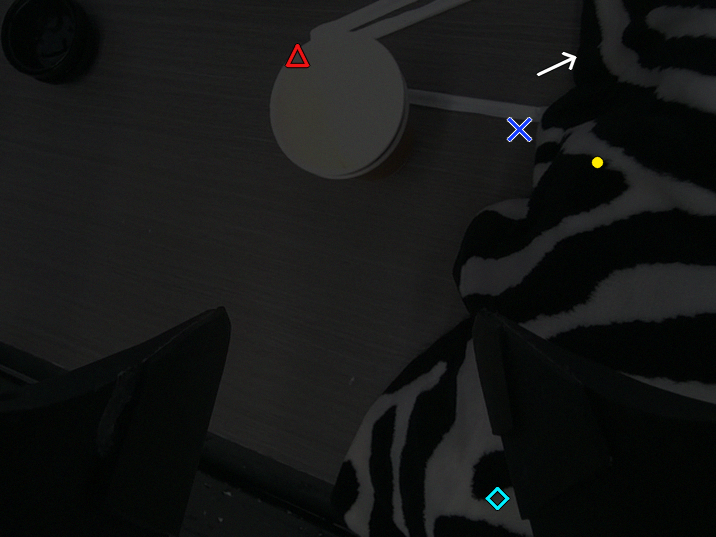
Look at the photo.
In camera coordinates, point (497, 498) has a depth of 23 cm.
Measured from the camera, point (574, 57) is 33 cm away.
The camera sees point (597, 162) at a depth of 21 cm.
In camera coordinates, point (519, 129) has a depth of 34 cm.
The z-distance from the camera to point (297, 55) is 27 cm.
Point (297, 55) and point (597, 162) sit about 19 cm from each other.
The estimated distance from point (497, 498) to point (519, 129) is 26 cm.
